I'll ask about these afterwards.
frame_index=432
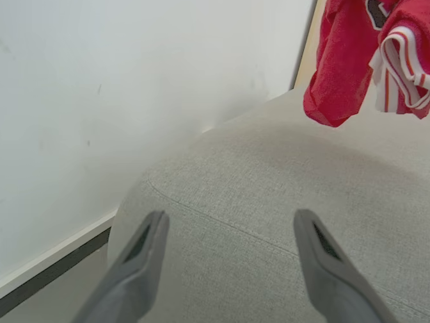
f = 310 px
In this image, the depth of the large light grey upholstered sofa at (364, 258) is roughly 0.295 m.
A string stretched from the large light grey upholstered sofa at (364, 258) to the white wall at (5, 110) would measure 0.492 m.
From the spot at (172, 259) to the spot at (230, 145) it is 0.183 m.
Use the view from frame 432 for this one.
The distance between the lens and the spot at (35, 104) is 0.482 m.
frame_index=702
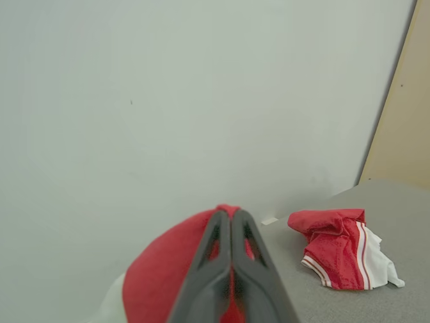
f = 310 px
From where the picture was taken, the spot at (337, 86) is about 1.284 m away.
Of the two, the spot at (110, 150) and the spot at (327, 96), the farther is the spot at (327, 96).
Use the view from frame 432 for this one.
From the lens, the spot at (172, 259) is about 0.343 m away.
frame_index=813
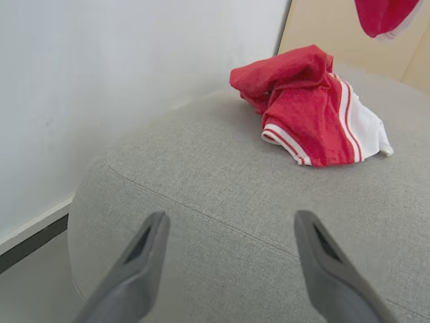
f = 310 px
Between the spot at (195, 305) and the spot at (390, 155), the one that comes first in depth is the spot at (195, 305).
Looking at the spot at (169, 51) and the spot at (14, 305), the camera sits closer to the spot at (14, 305).
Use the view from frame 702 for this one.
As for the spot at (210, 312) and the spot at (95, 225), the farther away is the spot at (95, 225).
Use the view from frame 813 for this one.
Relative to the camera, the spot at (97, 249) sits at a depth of 0.373 m.
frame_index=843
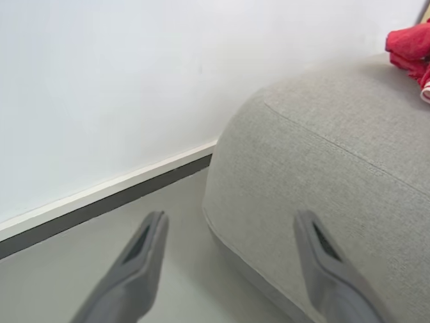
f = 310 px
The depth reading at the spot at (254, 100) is 0.433 m.
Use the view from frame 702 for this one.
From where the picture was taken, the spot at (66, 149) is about 0.606 m away.
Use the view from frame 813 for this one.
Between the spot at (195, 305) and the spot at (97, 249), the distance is 0.140 m.
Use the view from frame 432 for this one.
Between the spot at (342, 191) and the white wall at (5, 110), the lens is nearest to the spot at (342, 191).
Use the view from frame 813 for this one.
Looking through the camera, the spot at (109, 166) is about 0.377 m away.
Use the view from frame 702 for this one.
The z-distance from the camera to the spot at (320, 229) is 0.593 m.
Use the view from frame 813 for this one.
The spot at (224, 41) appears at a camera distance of 1.114 m.
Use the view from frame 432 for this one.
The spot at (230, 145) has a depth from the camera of 0.449 m.
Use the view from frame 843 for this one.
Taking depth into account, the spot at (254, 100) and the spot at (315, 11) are 0.545 m apart.
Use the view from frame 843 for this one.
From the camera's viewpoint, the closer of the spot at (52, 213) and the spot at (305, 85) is the spot at (305, 85).
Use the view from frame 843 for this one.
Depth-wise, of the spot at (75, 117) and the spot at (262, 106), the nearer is the spot at (262, 106).
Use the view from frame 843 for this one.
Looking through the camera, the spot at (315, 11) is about 0.837 m away.
